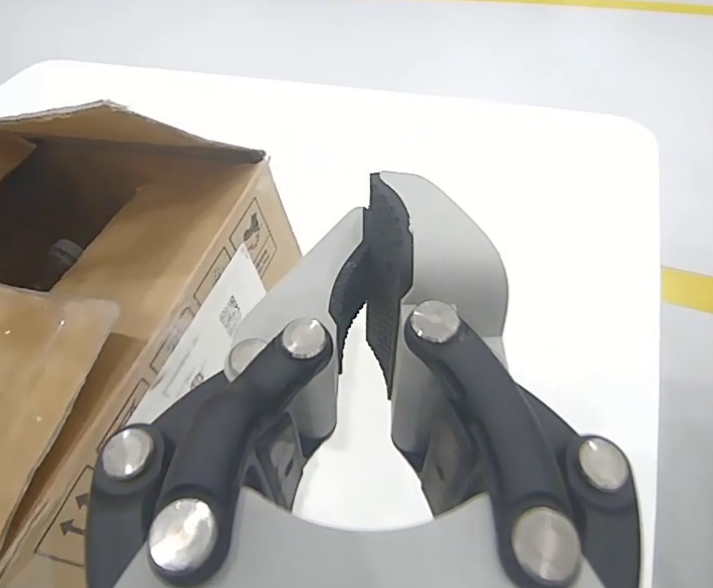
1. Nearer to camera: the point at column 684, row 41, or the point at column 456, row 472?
the point at column 456, row 472
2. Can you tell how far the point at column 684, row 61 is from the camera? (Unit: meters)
1.53 meters
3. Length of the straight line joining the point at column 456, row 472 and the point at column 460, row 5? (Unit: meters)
2.32 meters
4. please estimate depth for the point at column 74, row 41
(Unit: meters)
2.26 meters
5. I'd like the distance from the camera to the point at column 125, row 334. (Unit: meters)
0.25 meters
